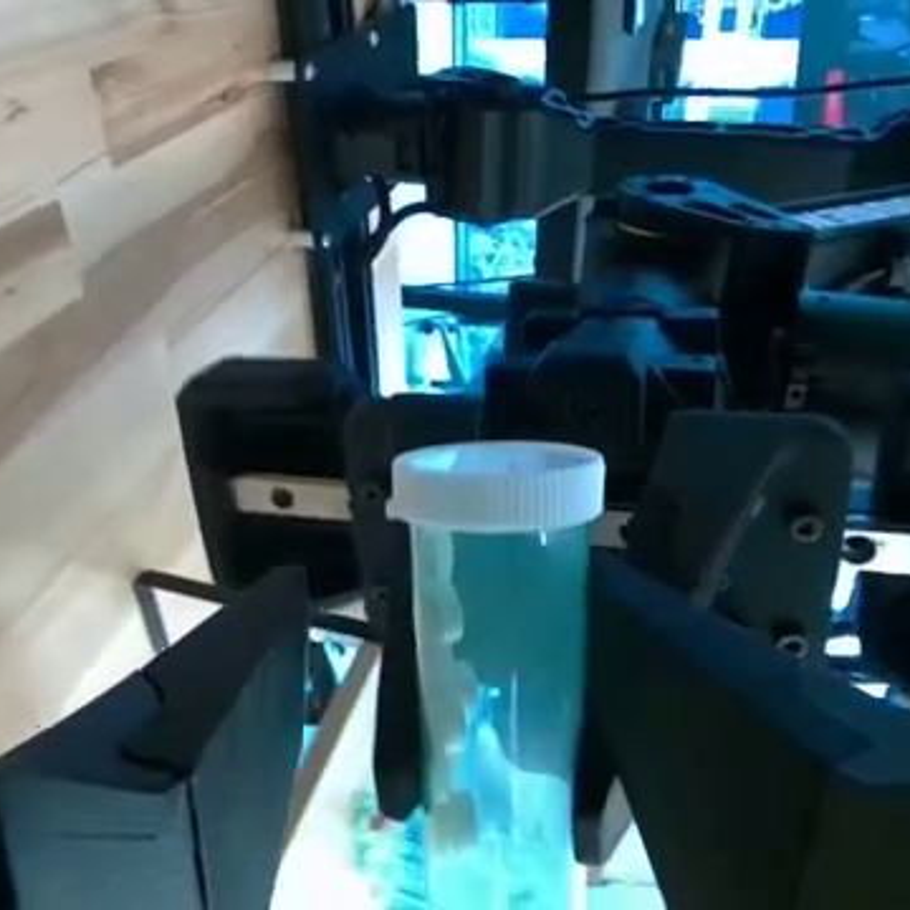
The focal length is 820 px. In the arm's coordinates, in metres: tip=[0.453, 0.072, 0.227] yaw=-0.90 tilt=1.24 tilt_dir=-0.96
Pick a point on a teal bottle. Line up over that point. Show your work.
Teal bottle: at (491, 633)
Where the gripper would land: left of the picture
Offset right in the picture: about -0.010 m (measured in the arm's xy plane; from this camera angle, the point appears right of the landing spot)
Offset up in the picture: about 0.002 m
Picture right, in the arm's axes = (cos(yaw), sin(yaw)) = (cos(-0.90), sin(-0.90)) = (0.622, -0.783)
Picture up, in the arm's axes = (-sin(yaw), cos(yaw)) = (0.783, 0.622)
Move = offset right * picture right + offset up * picture up = -0.010 * (0.622, -0.783) + 0.002 * (0.783, 0.622) = (-0.005, 0.009) m
New position = tip + move = (0.453, 0.072) + (-0.005, 0.009) = (0.448, 0.081) m
Distance to move = sqrt((-0.005)^2 + 0.009^2) = 0.010 m
Lined up before the move (within 0.02 m)? 0.010 < 0.02, so yes
